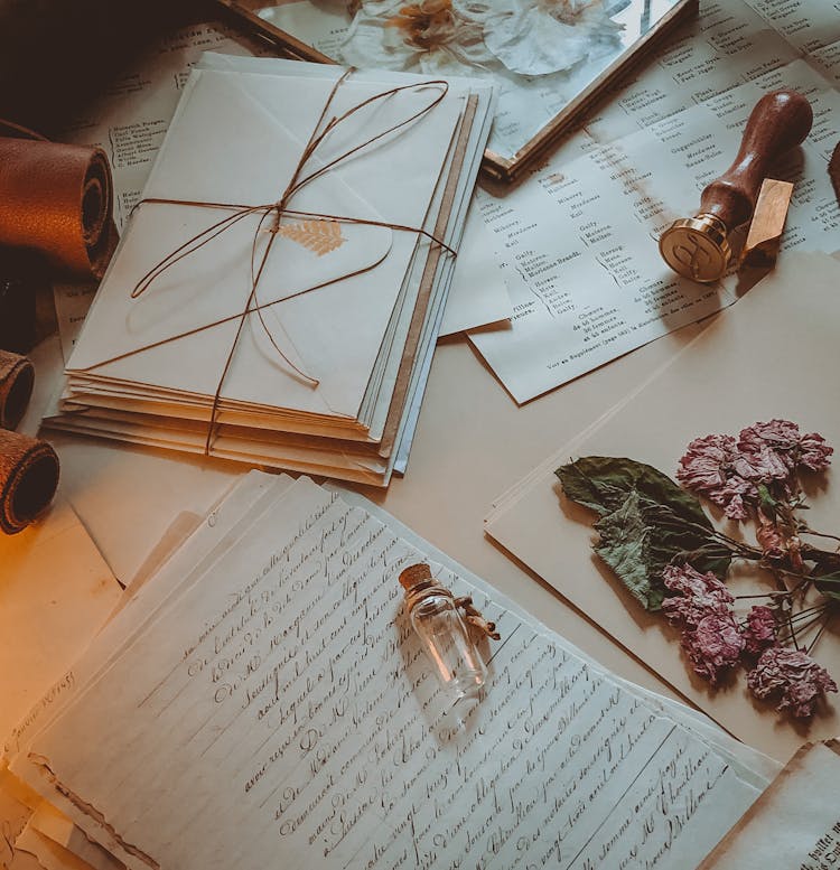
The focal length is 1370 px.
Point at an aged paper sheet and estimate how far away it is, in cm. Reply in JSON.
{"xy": [362, 727], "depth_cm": 45.7}
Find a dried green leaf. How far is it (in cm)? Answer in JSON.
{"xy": [644, 522], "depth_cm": 48.0}
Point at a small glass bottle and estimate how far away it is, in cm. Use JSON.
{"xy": [442, 633], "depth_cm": 46.4}
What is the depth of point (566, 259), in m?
0.551
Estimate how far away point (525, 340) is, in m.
0.531
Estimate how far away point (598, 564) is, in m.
0.480
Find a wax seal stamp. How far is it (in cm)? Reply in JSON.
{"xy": [736, 187], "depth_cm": 52.8}
